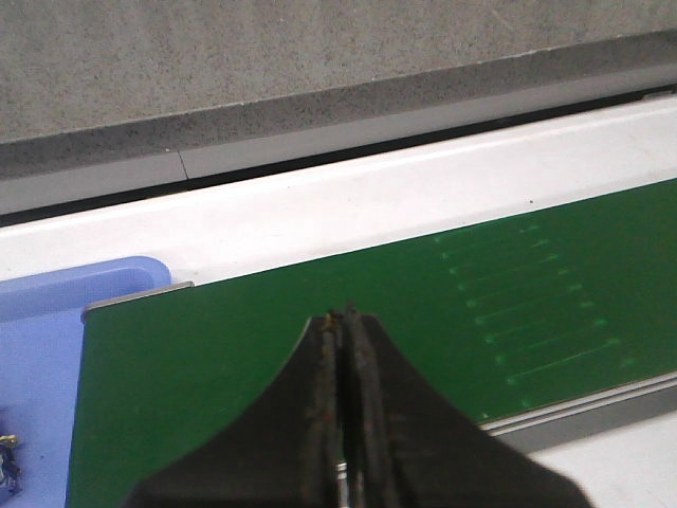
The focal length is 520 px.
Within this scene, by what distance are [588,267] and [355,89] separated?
10.65 inches

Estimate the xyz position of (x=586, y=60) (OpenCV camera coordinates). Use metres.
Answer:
(0.267, -0.183, 0.564)

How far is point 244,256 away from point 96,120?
0.610ft

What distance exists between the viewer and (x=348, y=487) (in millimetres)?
102

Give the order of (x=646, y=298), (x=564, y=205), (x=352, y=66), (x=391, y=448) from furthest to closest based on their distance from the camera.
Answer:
1. (x=352, y=66)
2. (x=564, y=205)
3. (x=646, y=298)
4. (x=391, y=448)

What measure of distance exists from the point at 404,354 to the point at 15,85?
444 mm

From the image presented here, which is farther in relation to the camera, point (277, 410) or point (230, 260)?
point (230, 260)

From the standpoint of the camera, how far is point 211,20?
1.633 ft

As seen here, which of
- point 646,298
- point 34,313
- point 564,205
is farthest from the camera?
point 34,313

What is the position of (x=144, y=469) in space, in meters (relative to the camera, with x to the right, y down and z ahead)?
(-0.110, 0.134, 0.295)

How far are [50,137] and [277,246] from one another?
0.23 m

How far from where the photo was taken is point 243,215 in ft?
1.72

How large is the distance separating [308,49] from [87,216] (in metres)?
0.28

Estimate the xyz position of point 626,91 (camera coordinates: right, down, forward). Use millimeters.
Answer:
(343, -166, 624)

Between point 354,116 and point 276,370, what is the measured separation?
0.30 m

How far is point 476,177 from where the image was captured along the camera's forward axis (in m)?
0.54

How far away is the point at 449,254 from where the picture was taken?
38.7 cm

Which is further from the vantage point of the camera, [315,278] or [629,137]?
[629,137]

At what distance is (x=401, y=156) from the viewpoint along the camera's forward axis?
22.39 inches

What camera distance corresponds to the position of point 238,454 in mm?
64

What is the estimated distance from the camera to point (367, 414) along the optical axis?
80mm

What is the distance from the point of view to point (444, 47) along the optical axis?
1.751 ft

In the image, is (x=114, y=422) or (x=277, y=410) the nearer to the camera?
(x=277, y=410)
